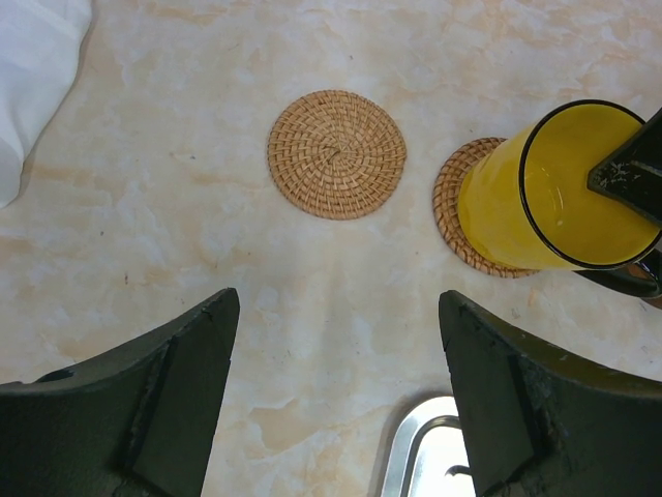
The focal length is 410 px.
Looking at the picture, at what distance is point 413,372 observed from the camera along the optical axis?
0.268m

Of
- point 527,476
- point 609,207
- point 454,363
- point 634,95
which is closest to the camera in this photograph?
point 527,476

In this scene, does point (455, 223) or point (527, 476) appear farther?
point (455, 223)

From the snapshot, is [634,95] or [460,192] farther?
[634,95]

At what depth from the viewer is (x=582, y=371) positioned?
7.6 cm

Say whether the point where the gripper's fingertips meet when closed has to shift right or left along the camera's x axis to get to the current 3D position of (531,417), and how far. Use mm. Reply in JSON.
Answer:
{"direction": "right", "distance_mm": 37}

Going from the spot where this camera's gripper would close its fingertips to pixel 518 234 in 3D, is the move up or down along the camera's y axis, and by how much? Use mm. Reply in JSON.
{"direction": "up", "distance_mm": 27}

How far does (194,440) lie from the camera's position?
0.348 feet

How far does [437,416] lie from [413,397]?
0.019m

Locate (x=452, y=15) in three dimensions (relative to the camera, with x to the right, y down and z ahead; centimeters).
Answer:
(9.7, -19.5, 33.4)

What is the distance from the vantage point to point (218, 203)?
274mm

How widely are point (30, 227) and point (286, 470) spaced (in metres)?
0.221

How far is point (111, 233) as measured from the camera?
260 millimetres

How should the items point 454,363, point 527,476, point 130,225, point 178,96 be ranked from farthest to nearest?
point 178,96, point 130,225, point 454,363, point 527,476

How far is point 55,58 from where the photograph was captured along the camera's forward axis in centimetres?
26.9

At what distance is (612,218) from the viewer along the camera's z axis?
23.7 centimetres

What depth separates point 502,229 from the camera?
9.33 inches

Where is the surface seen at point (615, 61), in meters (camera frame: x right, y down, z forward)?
(0.244, -0.163, 0.348)

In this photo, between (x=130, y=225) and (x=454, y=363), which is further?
(x=130, y=225)

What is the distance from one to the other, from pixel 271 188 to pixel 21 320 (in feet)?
0.568

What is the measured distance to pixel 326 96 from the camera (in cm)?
29.8

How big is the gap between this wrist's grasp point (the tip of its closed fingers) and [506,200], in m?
0.126

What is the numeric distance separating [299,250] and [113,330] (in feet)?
0.414

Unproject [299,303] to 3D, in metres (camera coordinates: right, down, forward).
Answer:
(-0.024, 0.036, 0.267)

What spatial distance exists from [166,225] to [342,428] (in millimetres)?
174

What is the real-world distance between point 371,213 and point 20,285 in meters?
0.229

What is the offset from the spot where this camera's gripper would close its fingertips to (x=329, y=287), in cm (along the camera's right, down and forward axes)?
(-0.6, 0.6, 12.3)
